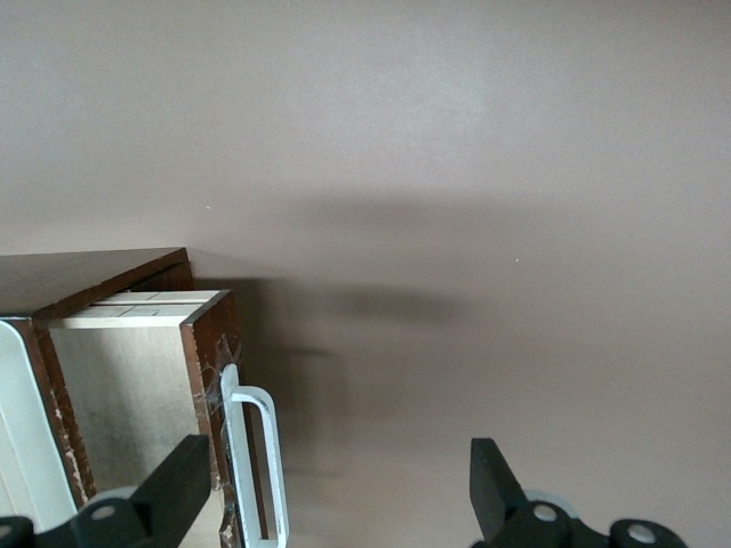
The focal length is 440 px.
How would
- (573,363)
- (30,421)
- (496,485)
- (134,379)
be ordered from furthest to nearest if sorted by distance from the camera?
1. (573,363)
2. (134,379)
3. (30,421)
4. (496,485)

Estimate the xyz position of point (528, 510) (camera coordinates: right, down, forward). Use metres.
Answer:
(0.039, 0.056, 0.108)

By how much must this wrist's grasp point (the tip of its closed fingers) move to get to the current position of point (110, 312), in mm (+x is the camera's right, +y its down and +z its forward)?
(-185, -28, 173)

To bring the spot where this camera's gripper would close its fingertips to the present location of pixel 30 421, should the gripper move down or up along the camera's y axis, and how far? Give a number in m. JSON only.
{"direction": "down", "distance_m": 0.045}

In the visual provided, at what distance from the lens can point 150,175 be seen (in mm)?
471

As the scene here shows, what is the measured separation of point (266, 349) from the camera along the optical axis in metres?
0.521

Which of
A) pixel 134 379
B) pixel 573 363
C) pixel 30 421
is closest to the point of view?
pixel 30 421

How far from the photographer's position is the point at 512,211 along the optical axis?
0.445 metres

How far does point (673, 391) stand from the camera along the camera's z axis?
48.6 cm

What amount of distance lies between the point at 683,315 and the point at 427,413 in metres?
0.294

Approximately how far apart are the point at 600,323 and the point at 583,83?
0.242 metres

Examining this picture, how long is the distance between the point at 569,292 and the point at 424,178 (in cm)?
19.4

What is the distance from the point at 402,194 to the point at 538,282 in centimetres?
17.0

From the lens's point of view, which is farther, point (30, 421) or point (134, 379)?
point (134, 379)

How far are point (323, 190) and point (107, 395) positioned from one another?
285 mm

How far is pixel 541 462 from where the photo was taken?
0.530 meters

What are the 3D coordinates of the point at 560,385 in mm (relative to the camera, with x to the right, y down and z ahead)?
(215, 118, 497)

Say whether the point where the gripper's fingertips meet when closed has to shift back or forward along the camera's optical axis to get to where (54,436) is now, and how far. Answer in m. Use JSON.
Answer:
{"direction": "forward", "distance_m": 0.156}

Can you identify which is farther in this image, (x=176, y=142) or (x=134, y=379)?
(x=176, y=142)

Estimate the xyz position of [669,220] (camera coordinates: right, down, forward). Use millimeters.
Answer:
(295, -59, 432)

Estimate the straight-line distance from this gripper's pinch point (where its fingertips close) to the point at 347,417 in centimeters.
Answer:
39.2

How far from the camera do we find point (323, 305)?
49.7 cm

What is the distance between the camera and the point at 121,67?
44.0cm

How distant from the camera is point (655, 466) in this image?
0.517 m

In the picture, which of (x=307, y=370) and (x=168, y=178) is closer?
(x=168, y=178)

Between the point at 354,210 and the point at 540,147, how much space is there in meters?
0.192

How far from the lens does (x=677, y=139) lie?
410mm
